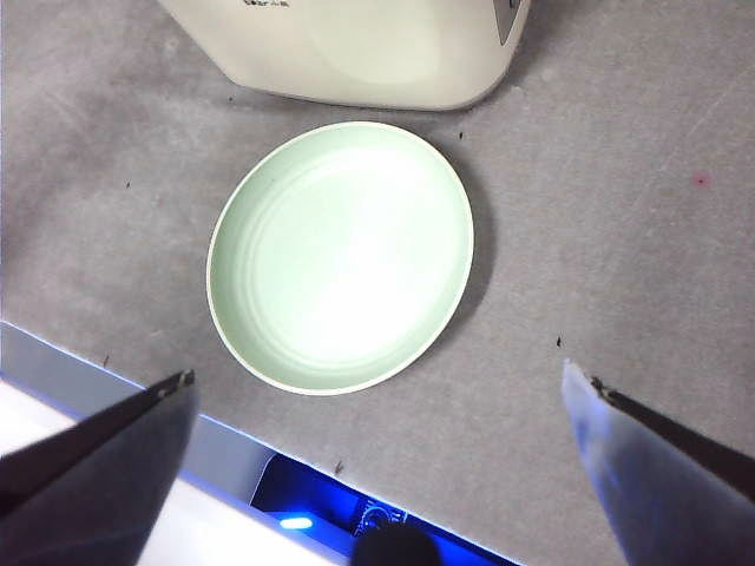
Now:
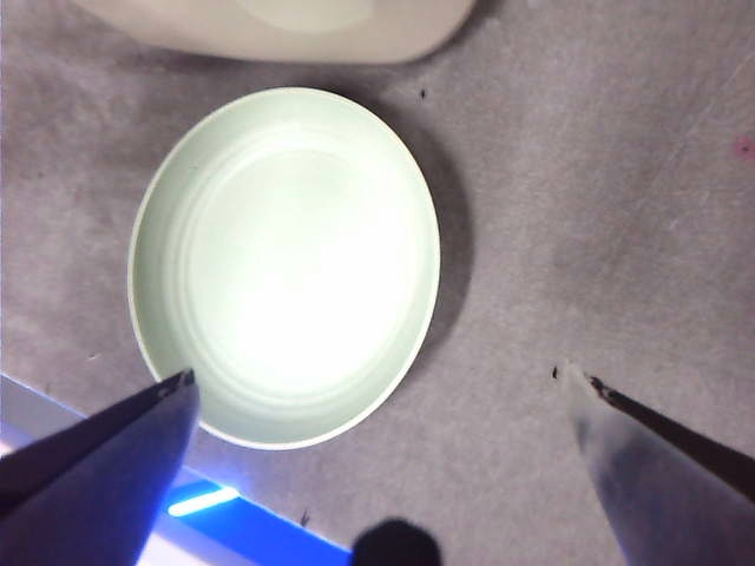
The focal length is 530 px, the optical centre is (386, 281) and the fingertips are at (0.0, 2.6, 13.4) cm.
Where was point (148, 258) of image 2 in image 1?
[227, 246]
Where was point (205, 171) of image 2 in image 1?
[281, 183]
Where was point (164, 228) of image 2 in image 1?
[244, 222]
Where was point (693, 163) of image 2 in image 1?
[663, 190]
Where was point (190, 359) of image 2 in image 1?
[250, 330]
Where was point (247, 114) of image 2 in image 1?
[322, 141]
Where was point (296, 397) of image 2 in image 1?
[341, 363]
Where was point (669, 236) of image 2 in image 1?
[647, 240]
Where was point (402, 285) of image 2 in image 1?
[437, 273]
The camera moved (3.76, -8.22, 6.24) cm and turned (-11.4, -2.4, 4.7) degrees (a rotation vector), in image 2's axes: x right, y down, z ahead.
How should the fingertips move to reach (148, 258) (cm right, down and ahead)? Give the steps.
Match in image 1: (227, 246)
Lens distortion: small
With the camera's turn undone = (227, 246) rotated by (11.4, 2.4, -4.7) degrees = (240, 151)
Shift in y = 151 − 258 = -107 px
Pixels from centre = 151 − 281 = -130 px
Depth = (focal length × move down − pixels from centre × move ahead) ÷ shift = (530 × (-8.22) − (-130) × 6.24) ÷ (-107) = (-4356.6 − (-811.2)) ÷ (-107) = -3545.4 ÷ (-107) = 33.1 cm
Right of the camera = (x − centre x) × depth ÷ focal length = (148 − 386) × 33.1 ÷ 530 = -14.9 cm
Down from the camera = (y − centre y) × depth ÷ focal length = (258 − 281) × 33.1 ÷ 530 = -1.4 cm
From the fingertips = (right, down, depth) − fingertips = (-14.9, -1.4, 33.1) − (0.0, 2.6, 13.4) = (-14.9, -4.0, 19.7) cm
Is that point where the fingertips would close? no
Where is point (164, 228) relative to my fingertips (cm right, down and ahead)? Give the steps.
Match in image 1: (244, 222)
Lens distortion: small
With the camera's turn undone = (244, 222) rotated by (11.4, 2.4, -4.7) degrees = (253, 124)
Shift in y = 124 − 228 = -104 px
Pixels from centre = 124 − 281 = -157 px
Depth = (focal length × move down − pixels from centre × move ahead) ÷ shift = (530 × (-8.22) − (-157) × 6.24) ÷ (-104) = (-4356.6 − (-979.68)) ÷ (-104) = -3376.92 ÷ (-104) = 32.5 cm
Right of the camera = (x − centre x) × depth ÷ focal length = (164 − 386) × 32.5 ÷ 530 = -13.6 cm
Down from the camera = (y − centre y) × depth ÷ focal length = (228 − 281) × 32.5 ÷ 530 = -3.2 cm
From the fingertips = (right, down, depth) − fingertips = (-13.6, -3.2, 32.5) − (0.0, 2.6, 13.4) = (-13.6, -5.8, 19.1) cm
Is that point where the fingertips would close? no
